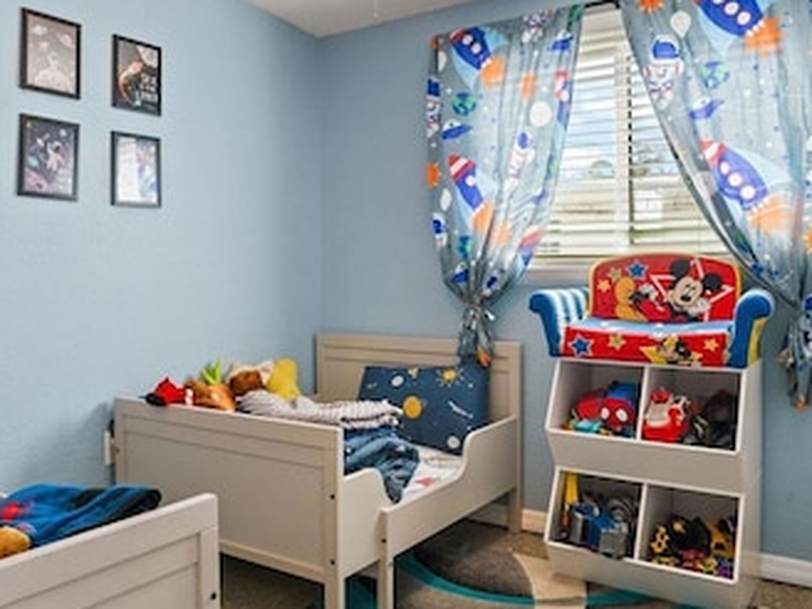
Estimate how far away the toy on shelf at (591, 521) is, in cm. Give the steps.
Endpoints: (558, 510), (636, 523)
Actual span ≈ 27.6 cm
Span in the image = √((636 − 558)² + (523 − 510)²) = 79 px
Focal length ≈ 790 px
Distance from the camera = focal length × actual span ÷ span in the image = 790 × 27.6 ÷ 79 = 276.0 cm
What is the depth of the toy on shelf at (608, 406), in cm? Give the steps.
Endpoints: (570, 410), (638, 410)
Actual span ≈ 23.9 cm
Span in the image = 638 − 570 = 68 px
Distance from the camera = focal length × actual span ÷ span in the image = 790 × 23.9 ÷ 68 = 277.7 cm
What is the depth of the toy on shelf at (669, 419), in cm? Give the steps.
Endpoints: (665, 388), (665, 443)
Actual span ≈ 18.5 cm
Span in the image = 443 − 388 = 55 px
Distance from the camera = focal length × actual span ÷ span in the image = 790 × 18.5 ÷ 55 = 265.7 cm
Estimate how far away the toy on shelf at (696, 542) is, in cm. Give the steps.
Endpoints: (647, 546), (736, 546)
Actual span ≈ 29.9 cm
Span in the image = 736 − 647 = 89 px
Distance from the camera = focal length × actual span ÷ span in the image = 790 × 29.9 ÷ 89 = 265.4 cm
